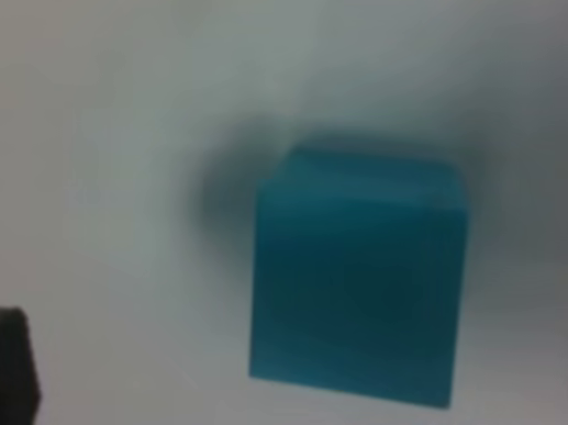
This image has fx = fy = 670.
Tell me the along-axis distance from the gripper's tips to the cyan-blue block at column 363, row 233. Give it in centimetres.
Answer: 1.1
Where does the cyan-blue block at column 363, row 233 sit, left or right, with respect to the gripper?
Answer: right
